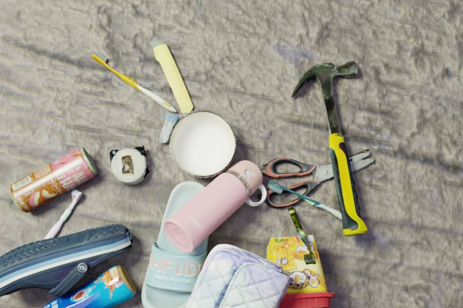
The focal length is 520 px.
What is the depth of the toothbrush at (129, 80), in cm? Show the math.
Opposite edges: (94, 54), (176, 113)
Actual size parallel to the image plane ~ 18.7 cm
Size in pixels = sqrt((176 - 94)**2 + (113 - 54)**2) = 101 px
Depth = focal length * actual size / size in pixels = 520 * 18.7 / 101 = 96.3 cm
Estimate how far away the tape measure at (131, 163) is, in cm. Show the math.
Opposite edges: (110, 166), (148, 166)
Actual size parallel to the image plane ~ 6.7 cm
Size in pixels = 148 - 110 = 38 px
Depth = focal length * actual size / size in pixels = 520 * 6.7 / 38 = 91.7 cm
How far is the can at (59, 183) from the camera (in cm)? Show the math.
Opposite edges: (13, 201), (92, 159)
Actual size parallel to the image plane ~ 15.8 cm
Size in pixels = sqrt((92 - 13)**2 + (201 - 159)**2) = 89 px
Depth = focal length * actual size / size in pixels = 520 * 15.8 / 89 = 92.3 cm
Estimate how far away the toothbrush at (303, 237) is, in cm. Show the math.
Opposite edges: (292, 207), (311, 263)
Actual size parallel to the image plane ~ 10.0 cm
Size in pixels = sqrt((311 - 292)**2 + (263 - 207)**2) = 59 px
Depth = focal length * actual size / size in pixels = 520 * 10.0 / 59 = 88.1 cm
